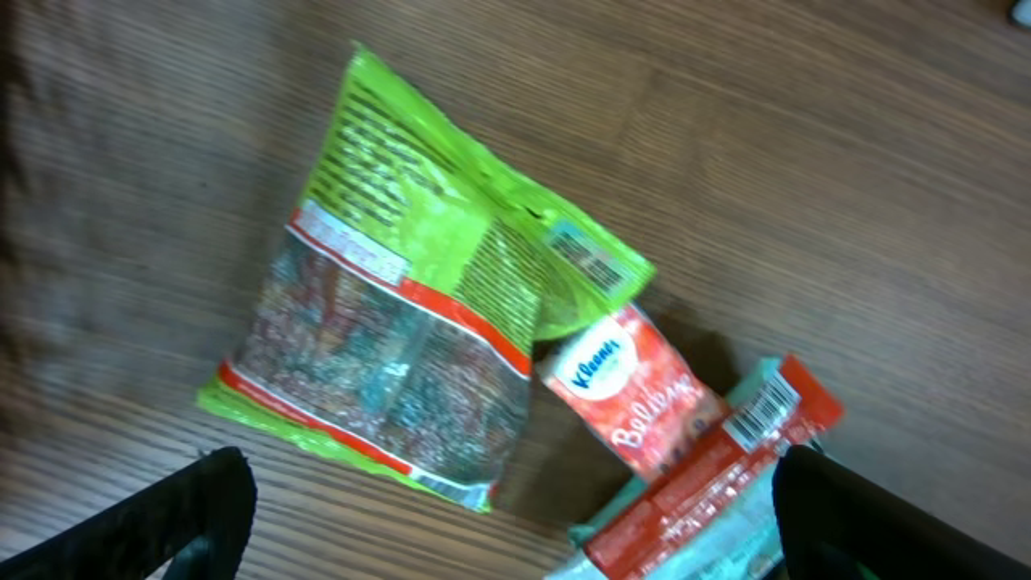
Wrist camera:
the white label at (600, 356) grip opening - 0.03 metres
the white label at (600, 356) / the green plastic snack packet at (442, 265) distance - 0.08 metres
